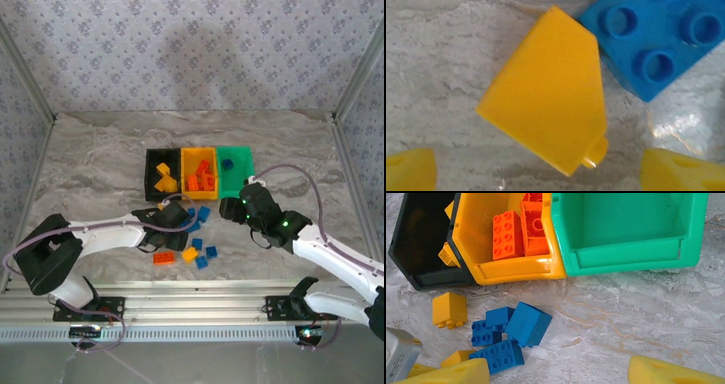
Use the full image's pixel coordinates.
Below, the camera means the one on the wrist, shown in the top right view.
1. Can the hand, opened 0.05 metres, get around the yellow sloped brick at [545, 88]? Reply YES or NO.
YES.
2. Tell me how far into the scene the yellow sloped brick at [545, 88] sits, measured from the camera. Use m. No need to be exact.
0.07
